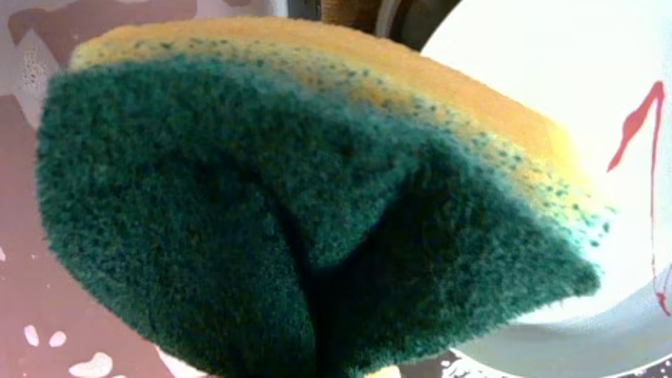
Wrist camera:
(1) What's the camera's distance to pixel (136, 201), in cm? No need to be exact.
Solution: Depth: 6 centimeters.
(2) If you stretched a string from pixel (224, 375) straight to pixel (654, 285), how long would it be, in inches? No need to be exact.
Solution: 9 inches
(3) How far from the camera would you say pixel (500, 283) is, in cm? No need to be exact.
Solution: Estimated at 6 centimeters.
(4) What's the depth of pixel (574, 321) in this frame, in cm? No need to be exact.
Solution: It's 23 centimeters away.
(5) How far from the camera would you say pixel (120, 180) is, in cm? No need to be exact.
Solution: The camera is 6 centimeters from pixel (120, 180).
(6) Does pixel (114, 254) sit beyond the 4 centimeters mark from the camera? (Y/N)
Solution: Y
